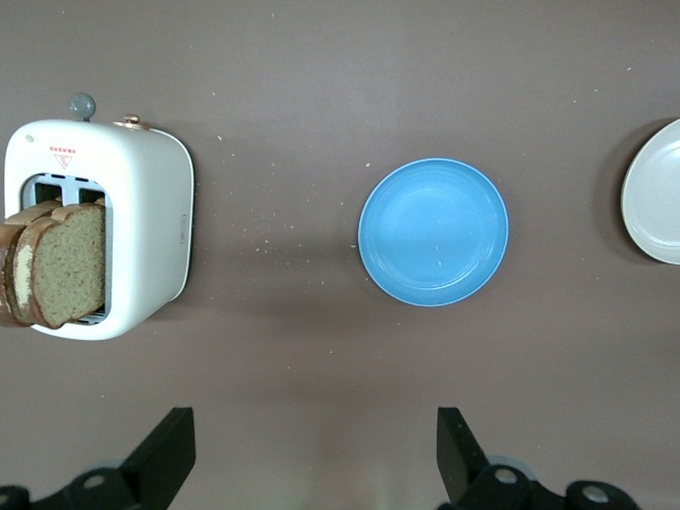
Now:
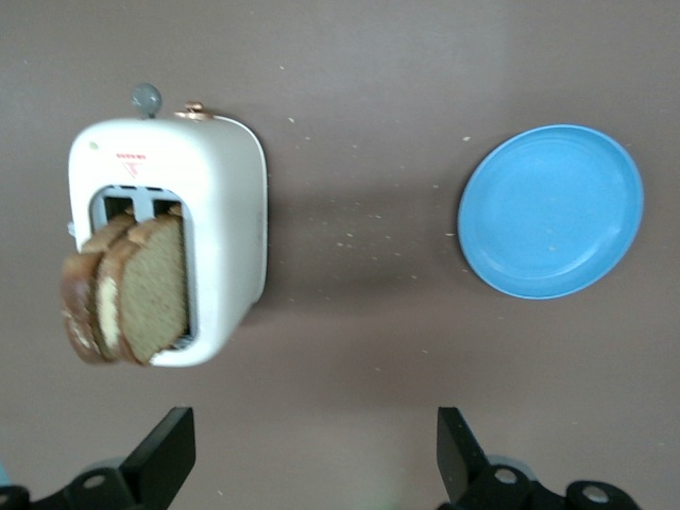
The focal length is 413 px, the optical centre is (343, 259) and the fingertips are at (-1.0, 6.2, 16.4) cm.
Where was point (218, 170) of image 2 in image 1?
[140, 169]
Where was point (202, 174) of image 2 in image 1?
[124, 171]
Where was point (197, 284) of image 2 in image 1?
[113, 264]
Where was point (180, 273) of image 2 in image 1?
[98, 255]
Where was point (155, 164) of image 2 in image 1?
[84, 158]
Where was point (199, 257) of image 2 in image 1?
[115, 241]
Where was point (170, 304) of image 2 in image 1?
[86, 280]
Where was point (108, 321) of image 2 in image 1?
[22, 282]
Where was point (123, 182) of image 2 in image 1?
[54, 171]
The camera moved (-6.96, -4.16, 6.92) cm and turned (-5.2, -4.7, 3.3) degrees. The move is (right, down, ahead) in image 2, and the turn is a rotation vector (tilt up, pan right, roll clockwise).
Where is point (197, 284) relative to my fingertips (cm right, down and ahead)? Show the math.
Same point in image 1: (113, 264)
Lens distortion: small
Without the rotation = (113, 264) rotated by (5.2, 4.7, -3.3) degrees = (155, 239)
Disparity in y = 239 − 284 = -45 px
Pixels from centre = 239 − 259 = -20 px
Depth = (focal length × move down − pixels from centre × move ahead) / disparity = (413 × (-4.16) − (-20) × 6.92) / (-45) = (-1718.08 − (-138.4)) / (-45) = -1579.68 / (-45) = 35.1 cm
Right of the camera = (x − centre x) × depth / focal length = (197 − 343) × 35.1 / 413 = -12.4 cm
Down from the camera = (y − centre y) × depth / focal length = (284 − 259) × 35.1 / 413 = 2.1 cm
From the fingertips = (right, down, depth) − fingertips = (-12.4, 2.1, 35.1) − (-1.0, 6.2, 16.4) = (-11.4, -4.1, 18.7) cm
Between the fingers? no
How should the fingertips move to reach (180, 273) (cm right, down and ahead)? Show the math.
Same point in image 1: (98, 255)
Lens distortion: small
Without the rotation = (98, 255) rotated by (5.2, 4.7, -3.3) degrees = (140, 231)
Disparity in y = 231 − 273 = -42 px
Pixels from centre = 231 − 259 = -28 px
Depth = (focal length × move down − pixels from centre × move ahead) / disparity = (413 × (-4.16) − (-28) × 6.92) / (-42) = (-1718.08 − (-193.76)) / (-42) = -1524.32 / (-42) = 36.3 cm
Right of the camera = (x − centre x) × depth / focal length = (180 − 343) × 36.3 / 413 = -14.3 cm
Down from the camera = (y − centre y) × depth / focal length = (273 − 259) × 36.3 / 413 = 1.2 cm
From the fingertips = (right, down, depth) − fingertips = (-14.3, 1.2, 36.3) − (-1.0, 6.2, 16.4) = (-13.3, -5.0, 19.9) cm
Between the fingers? no
